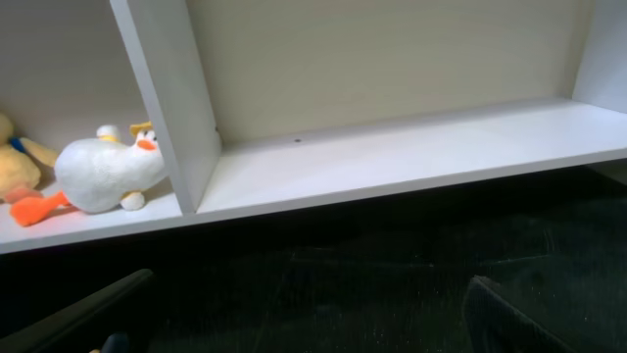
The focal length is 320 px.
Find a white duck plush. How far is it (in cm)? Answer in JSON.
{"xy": [105, 170], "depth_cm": 29.8}
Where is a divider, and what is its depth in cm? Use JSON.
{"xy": [153, 20], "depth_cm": 26.4}
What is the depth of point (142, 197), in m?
0.322
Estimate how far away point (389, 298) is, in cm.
30.7
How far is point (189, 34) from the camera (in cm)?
35.7
